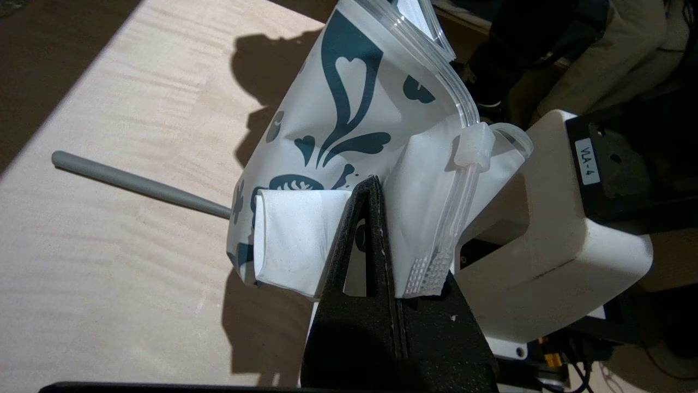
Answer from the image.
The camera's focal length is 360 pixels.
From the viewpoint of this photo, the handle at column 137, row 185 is 23.0 cm away.
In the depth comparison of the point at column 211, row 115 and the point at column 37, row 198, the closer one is the point at column 37, row 198.
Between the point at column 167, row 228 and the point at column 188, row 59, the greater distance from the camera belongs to the point at column 188, row 59.
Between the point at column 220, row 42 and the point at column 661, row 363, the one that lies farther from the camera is the point at column 661, row 363.
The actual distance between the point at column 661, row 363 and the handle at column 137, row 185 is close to 184.2 cm.
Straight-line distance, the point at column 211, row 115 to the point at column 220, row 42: 8.2 cm.
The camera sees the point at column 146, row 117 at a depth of 26.0 cm.
